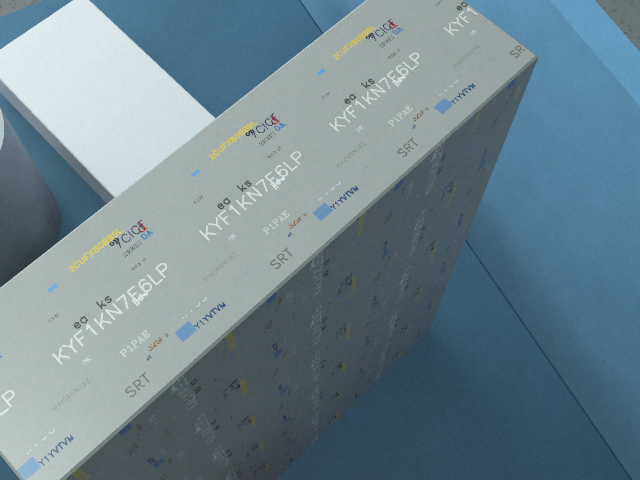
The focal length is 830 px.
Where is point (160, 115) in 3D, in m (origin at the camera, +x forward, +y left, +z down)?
(0.533, 0.102, -0.080)

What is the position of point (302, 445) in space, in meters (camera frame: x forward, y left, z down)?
(0.462, 0.010, 0.114)

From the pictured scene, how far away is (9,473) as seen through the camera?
0.478 m

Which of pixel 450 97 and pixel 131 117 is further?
pixel 131 117

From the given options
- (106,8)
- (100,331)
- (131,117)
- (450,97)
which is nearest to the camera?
(100,331)

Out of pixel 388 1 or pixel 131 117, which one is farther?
pixel 131 117

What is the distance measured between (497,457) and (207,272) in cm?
30.7

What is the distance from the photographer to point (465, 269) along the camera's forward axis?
533 millimetres

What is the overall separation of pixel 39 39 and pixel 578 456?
0.433 meters

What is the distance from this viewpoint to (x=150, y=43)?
0.605 metres

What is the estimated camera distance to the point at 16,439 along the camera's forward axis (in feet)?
0.705

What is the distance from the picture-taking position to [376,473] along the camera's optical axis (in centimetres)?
48.0

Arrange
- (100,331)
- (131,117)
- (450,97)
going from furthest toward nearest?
(131,117), (450,97), (100,331)

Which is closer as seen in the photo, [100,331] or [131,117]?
[100,331]

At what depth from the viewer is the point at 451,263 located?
412 mm

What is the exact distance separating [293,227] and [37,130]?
385mm

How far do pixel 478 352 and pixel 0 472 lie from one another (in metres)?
0.290

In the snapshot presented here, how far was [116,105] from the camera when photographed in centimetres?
53.6

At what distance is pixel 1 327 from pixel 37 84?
13.87 inches

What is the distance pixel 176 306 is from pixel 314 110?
0.245ft

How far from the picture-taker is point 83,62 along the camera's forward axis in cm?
55.0

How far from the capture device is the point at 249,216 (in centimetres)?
24.2

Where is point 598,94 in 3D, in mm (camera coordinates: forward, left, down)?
(422, -141, -74)
